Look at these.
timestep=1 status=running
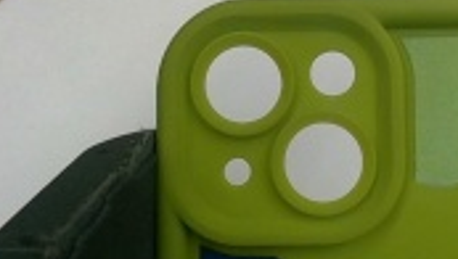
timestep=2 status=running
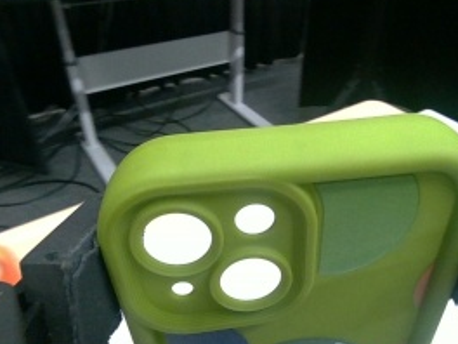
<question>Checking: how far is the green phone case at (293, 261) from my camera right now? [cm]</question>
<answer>7.4 cm</answer>
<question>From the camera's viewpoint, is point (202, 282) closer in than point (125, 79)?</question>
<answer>Yes</answer>
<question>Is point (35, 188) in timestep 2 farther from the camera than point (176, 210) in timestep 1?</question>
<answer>Yes</answer>
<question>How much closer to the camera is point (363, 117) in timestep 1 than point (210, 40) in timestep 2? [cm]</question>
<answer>166.5 cm</answer>
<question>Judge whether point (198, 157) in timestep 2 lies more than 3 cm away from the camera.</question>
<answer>Yes</answer>
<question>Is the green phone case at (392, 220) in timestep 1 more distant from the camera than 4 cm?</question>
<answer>Yes</answer>
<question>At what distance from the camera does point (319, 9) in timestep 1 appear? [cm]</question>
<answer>8.4 cm</answer>
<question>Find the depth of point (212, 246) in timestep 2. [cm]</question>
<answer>7.1 cm</answer>
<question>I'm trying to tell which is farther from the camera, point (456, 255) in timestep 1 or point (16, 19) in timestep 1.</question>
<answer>Point (16, 19) in timestep 1</answer>
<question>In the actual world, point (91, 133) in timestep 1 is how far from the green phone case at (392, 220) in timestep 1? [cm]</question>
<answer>20.2 cm</answer>
